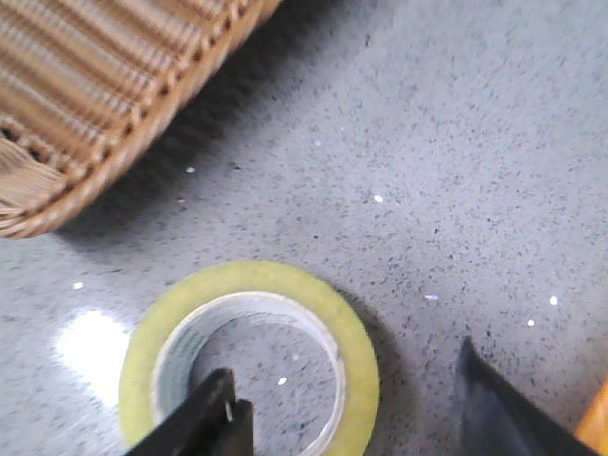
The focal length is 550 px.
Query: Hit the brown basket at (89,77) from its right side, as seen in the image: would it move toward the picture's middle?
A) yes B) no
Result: B) no
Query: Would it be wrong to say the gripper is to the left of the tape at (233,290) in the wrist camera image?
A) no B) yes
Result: B) yes
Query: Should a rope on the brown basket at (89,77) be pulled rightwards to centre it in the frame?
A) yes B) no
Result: A) yes
